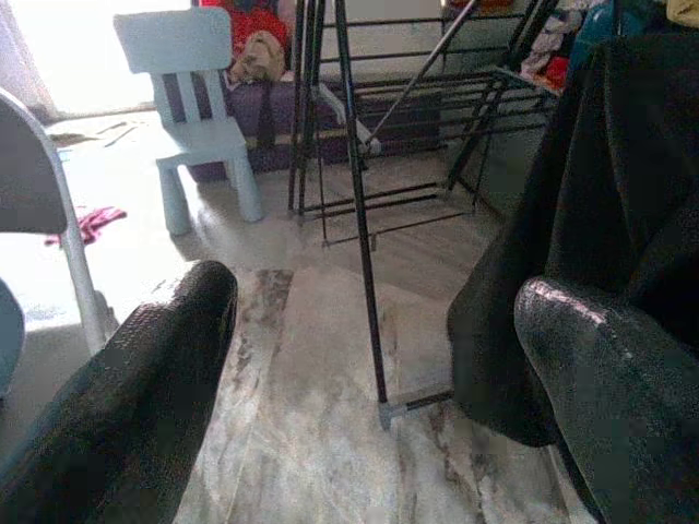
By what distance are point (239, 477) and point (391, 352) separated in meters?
0.424

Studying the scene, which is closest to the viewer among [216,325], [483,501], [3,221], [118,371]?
[118,371]

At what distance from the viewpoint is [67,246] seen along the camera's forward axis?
0.498 meters

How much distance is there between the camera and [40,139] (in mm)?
475

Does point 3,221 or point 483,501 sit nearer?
point 3,221

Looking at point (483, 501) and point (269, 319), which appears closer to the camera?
point (483, 501)

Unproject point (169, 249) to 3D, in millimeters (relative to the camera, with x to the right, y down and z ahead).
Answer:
(-561, -37, 1356)

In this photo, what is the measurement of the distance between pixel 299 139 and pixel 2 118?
725mm

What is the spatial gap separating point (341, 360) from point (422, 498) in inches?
13.56

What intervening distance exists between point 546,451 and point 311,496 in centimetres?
46.5

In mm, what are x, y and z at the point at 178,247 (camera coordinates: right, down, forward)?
(-538, -44, 1366)

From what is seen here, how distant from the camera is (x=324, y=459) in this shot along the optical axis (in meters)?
0.844

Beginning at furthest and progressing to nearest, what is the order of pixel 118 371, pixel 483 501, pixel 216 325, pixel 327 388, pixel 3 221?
pixel 327 388, pixel 483 501, pixel 3 221, pixel 216 325, pixel 118 371

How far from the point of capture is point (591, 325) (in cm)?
7.5

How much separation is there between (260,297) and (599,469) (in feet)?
3.801

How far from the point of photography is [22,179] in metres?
0.476

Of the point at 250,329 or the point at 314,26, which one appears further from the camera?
the point at 250,329

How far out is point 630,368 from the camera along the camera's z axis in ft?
0.217

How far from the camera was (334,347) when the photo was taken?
1057 mm

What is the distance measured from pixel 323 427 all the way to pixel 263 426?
12.3 centimetres

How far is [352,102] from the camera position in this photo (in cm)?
70.0

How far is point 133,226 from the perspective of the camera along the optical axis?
57.20 inches

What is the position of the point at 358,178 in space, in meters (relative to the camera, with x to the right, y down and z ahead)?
(0.013, -0.140, 0.743)
